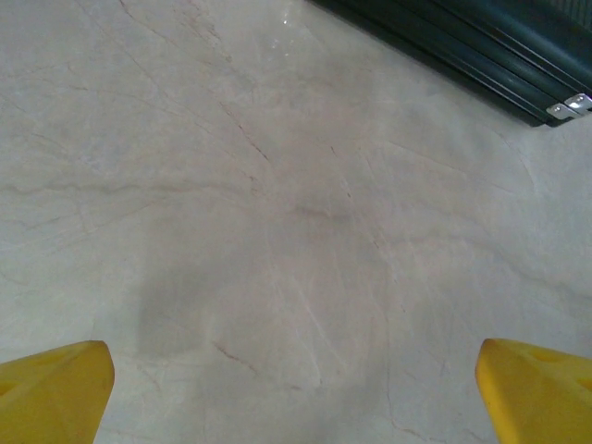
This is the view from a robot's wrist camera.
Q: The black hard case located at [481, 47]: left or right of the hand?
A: Right
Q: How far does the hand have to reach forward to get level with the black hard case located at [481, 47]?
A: Roughly 16.0 centimetres
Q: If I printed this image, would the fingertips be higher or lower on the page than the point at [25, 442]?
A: Higher
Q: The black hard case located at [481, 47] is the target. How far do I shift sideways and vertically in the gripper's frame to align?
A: 10.8 centimetres to the right; 7.2 centimetres up
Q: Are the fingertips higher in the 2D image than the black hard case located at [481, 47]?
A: No
